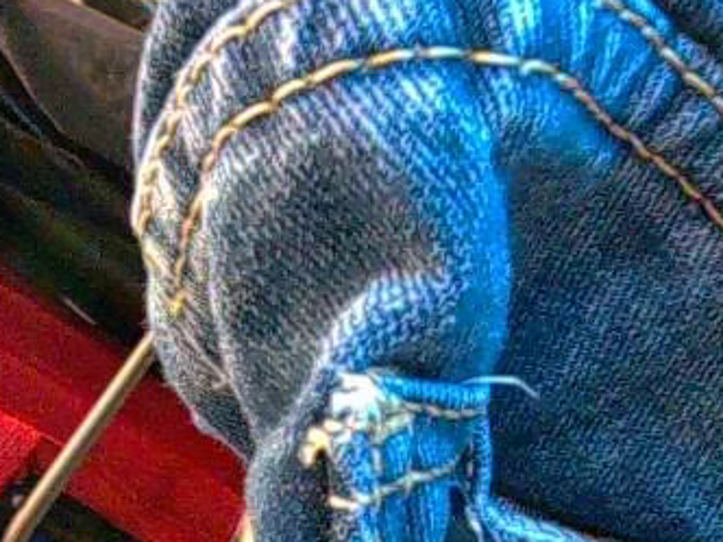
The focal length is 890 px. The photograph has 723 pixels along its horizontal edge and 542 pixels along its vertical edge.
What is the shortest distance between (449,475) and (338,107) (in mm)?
31

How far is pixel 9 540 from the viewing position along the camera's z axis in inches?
23.92

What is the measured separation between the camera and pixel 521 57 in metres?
0.074

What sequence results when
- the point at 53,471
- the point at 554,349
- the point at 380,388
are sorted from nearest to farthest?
the point at 380,388, the point at 554,349, the point at 53,471

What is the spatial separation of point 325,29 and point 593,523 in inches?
2.71

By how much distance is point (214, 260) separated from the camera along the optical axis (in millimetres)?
78

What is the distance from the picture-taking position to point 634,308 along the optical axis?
0.092 meters

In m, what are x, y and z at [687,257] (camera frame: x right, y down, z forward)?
(0.031, -0.001, 0.087)

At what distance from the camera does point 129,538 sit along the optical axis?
76.5 cm

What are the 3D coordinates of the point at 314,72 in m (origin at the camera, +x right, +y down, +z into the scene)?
(-0.004, -0.015, 0.071)

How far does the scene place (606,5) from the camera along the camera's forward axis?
0.077 metres

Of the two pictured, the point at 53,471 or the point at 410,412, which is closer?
the point at 410,412

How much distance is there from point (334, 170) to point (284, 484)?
2.5 centimetres

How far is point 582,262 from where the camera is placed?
8.9 cm

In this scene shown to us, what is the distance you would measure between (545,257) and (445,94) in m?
0.024

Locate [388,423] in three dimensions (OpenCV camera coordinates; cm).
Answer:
(0.2, 1.1, 6.6)

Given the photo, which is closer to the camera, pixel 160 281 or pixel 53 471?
pixel 160 281

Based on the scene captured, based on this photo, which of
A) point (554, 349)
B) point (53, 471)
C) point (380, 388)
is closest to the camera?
point (380, 388)

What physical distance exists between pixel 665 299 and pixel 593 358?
10mm

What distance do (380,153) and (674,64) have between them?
1.09 inches

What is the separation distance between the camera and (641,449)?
10.2cm

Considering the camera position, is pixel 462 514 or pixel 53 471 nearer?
pixel 462 514

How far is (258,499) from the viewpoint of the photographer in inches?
2.65
